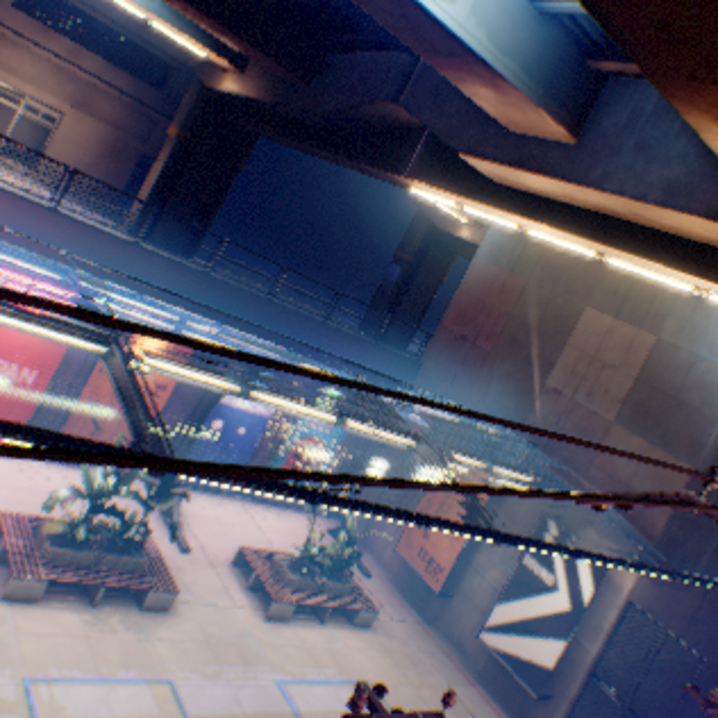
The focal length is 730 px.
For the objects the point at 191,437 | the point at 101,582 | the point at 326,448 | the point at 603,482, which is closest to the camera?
the point at 101,582

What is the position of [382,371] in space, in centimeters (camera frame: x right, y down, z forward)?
(106, 37, 2889)

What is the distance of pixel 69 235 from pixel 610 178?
1529 centimetres

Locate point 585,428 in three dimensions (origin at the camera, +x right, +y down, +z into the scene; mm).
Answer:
(7379, 2151, 23237)

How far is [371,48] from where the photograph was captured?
20.9 m

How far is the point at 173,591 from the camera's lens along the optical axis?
61.9 ft

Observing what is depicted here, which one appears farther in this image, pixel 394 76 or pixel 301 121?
pixel 301 121

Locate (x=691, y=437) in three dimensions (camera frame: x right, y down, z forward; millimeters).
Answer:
(9651, 2192, 20496)

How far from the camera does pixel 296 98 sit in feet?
73.9

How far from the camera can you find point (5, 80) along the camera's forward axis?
1441 inches

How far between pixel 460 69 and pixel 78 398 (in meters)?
15.9

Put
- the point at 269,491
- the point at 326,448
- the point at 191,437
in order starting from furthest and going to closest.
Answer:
the point at 326,448 > the point at 191,437 > the point at 269,491

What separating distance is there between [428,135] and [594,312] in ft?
29.7

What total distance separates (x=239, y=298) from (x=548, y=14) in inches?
599

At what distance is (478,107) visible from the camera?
15.8 metres

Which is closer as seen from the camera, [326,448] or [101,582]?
[101,582]

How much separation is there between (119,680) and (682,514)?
50.0 feet

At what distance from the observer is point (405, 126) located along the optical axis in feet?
65.1

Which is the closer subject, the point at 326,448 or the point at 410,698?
the point at 410,698

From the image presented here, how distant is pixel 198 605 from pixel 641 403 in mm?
13897

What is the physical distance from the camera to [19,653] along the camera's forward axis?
15433mm

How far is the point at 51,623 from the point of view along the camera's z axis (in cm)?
1666

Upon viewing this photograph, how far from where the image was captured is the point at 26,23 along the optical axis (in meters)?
36.0
